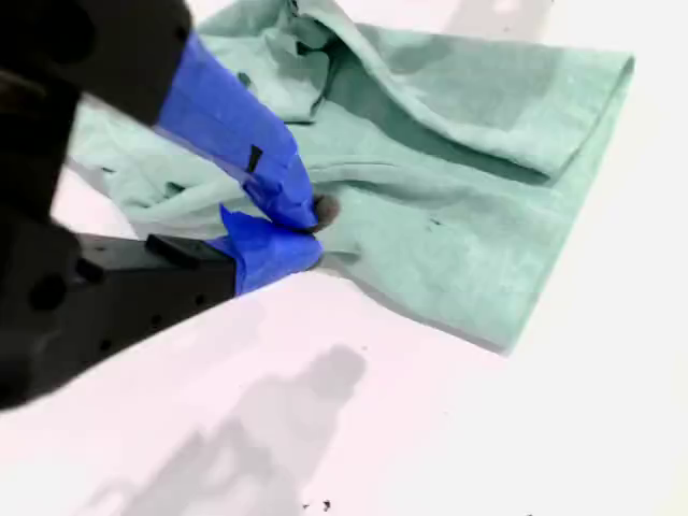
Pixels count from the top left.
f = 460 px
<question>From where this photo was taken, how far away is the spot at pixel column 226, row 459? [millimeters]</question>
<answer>177 mm</answer>
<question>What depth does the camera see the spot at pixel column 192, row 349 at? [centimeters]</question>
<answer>20.3 cm</answer>
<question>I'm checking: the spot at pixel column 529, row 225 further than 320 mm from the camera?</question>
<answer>no</answer>
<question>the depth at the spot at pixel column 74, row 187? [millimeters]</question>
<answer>266 mm</answer>
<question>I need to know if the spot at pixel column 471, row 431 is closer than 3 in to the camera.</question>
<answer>no</answer>
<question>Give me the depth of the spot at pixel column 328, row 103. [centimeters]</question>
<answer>23.6 cm</answer>
